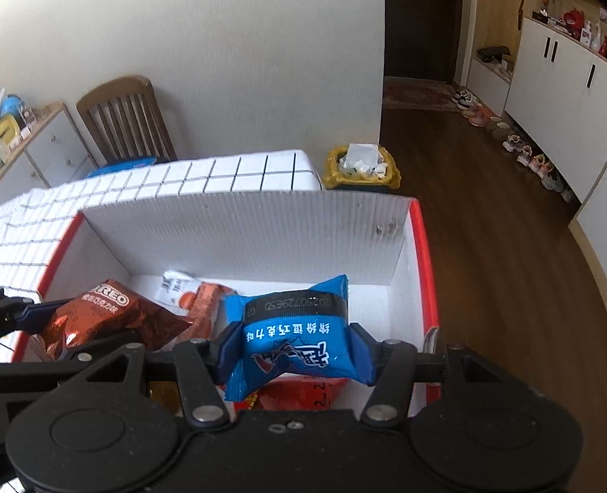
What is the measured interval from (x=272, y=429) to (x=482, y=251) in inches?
53.72

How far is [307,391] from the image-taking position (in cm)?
15.8

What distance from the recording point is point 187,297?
0.23 metres

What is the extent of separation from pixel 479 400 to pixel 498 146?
2190 mm

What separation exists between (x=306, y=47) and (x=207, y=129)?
492mm

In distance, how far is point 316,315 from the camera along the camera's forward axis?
4.85 inches

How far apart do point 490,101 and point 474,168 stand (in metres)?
0.87

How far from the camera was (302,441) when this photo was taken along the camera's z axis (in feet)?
0.16

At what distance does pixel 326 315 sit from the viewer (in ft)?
0.41

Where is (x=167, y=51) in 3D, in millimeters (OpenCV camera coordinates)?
(-462, -681, 771)

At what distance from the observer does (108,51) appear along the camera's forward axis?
0.71 m

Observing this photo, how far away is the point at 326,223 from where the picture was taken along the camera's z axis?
0.667 ft

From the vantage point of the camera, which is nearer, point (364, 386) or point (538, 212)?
point (364, 386)

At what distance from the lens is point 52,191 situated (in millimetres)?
426

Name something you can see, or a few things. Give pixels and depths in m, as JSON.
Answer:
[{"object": "wooden chair", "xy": [124, 117], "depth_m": 0.923}, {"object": "Oreo packet", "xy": [104, 318], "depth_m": 0.126}, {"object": "box", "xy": [243, 224], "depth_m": 0.211}, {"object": "blue snack packet", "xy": [295, 339], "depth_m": 0.118}, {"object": "yellow-lined waste bin", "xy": [362, 164], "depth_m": 1.030}]

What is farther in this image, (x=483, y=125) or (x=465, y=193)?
(x=483, y=125)

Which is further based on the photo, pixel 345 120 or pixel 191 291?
pixel 345 120

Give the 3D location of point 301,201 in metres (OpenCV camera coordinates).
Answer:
(-0.001, -0.029, 0.190)
